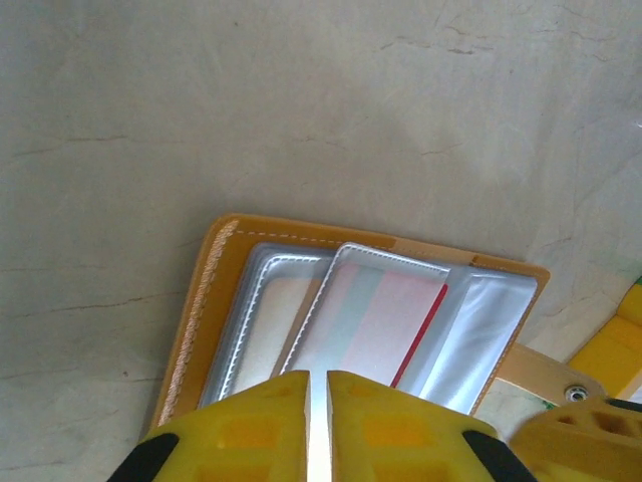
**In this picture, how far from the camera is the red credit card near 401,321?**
It's about 12.8 cm away.

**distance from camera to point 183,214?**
8.3 cm, roughly.

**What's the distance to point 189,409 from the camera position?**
Its depth is about 9.8 cm.

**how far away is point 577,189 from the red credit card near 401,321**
It comes to 10.8 cm.

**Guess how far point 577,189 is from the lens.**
About 17.0 cm from the camera.

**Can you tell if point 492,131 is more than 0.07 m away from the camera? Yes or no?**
yes

